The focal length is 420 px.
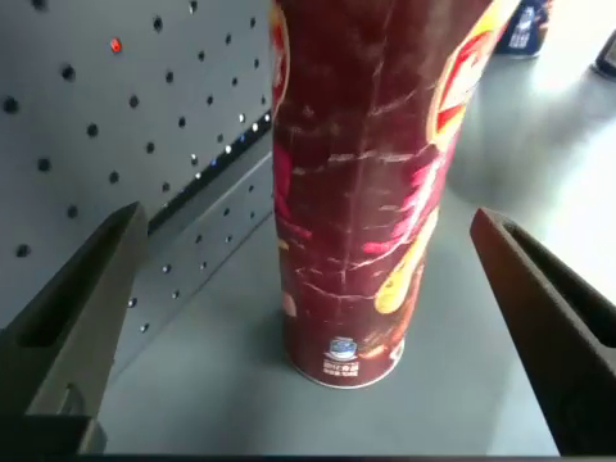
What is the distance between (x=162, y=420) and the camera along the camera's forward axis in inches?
7.42

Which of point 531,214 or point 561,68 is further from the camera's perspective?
point 561,68

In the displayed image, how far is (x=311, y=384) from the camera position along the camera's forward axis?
0.204 meters

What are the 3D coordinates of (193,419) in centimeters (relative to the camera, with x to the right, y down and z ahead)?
(-5.3, 8.6, 18.9)

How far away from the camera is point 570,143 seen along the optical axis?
1.169ft

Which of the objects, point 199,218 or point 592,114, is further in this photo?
point 592,114

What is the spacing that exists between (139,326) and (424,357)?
0.467 ft

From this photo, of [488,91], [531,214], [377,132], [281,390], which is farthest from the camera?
[488,91]

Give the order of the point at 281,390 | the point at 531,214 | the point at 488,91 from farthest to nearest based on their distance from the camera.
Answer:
1. the point at 488,91
2. the point at 531,214
3. the point at 281,390

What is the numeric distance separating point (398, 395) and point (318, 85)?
0.152m

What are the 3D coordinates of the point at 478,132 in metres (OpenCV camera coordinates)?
(0.138, -0.081, 0.361)

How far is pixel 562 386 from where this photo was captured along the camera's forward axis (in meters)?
0.089

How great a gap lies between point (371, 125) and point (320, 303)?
0.079 m

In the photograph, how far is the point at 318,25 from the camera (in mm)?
94

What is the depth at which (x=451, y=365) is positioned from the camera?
0.690 feet

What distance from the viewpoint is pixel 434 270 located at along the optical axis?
10.01 inches

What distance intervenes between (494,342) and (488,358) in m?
0.012

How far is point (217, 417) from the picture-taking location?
0.623 ft

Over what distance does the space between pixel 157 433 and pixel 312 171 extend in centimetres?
14.2

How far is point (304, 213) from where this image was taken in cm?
13.5

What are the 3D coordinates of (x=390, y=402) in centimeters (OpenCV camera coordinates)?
(3.7, 7.9, 19.6)

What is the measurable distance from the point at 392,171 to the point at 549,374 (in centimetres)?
6.0

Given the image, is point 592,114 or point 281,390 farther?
point 592,114
